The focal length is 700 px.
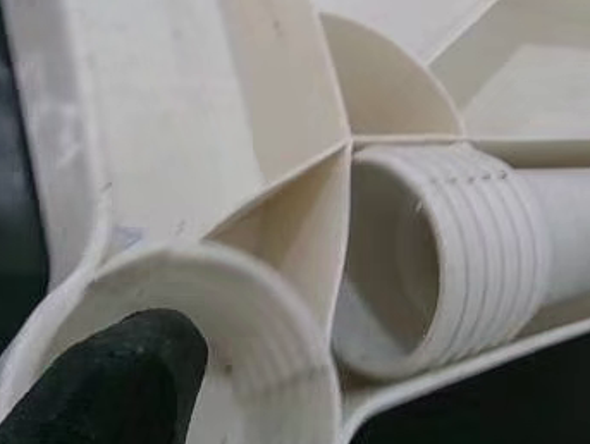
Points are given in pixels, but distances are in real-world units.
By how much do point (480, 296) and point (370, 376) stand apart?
0.027 m

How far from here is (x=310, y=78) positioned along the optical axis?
149 millimetres

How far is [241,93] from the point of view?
16.9 centimetres

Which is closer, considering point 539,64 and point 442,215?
point 442,215

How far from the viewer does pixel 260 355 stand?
0.128 meters

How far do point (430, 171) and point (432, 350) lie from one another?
3.5 centimetres

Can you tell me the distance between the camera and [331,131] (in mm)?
142

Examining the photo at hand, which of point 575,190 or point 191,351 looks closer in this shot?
point 191,351

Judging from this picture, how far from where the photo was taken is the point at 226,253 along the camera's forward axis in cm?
12.2

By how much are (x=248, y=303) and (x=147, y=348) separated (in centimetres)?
4.3

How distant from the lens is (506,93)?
0.723ft

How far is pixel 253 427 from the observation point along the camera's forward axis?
0.420 ft

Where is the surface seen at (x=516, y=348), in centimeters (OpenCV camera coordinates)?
(4.8, 2.8, 14.8)

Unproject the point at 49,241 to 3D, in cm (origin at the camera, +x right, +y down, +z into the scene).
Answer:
(-4.7, 0.4, 14.0)

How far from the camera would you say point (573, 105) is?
236mm

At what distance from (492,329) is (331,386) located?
39mm

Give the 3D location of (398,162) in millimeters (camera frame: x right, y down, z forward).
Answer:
(20, -12, 139)

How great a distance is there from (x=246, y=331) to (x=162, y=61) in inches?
2.71

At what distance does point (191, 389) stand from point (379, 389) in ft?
0.166

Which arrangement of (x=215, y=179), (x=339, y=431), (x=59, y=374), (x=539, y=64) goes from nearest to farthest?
(x=59, y=374), (x=339, y=431), (x=215, y=179), (x=539, y=64)

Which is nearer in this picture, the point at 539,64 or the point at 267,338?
the point at 267,338

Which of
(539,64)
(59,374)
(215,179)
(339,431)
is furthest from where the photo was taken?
(539,64)

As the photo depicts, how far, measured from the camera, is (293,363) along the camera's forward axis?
0.409 ft
